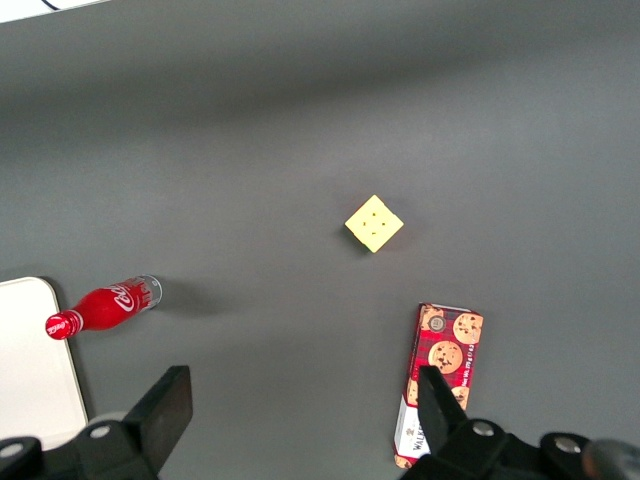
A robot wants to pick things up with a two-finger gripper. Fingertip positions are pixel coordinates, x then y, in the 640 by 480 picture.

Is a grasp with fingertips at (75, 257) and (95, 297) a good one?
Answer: No

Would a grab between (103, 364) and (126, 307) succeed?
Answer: No

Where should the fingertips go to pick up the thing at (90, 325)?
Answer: [[74, 296], [92, 336]]

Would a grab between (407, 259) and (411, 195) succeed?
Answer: No

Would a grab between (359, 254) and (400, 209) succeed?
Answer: Yes

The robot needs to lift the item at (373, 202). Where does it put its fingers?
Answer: [[352, 242], [391, 204]]

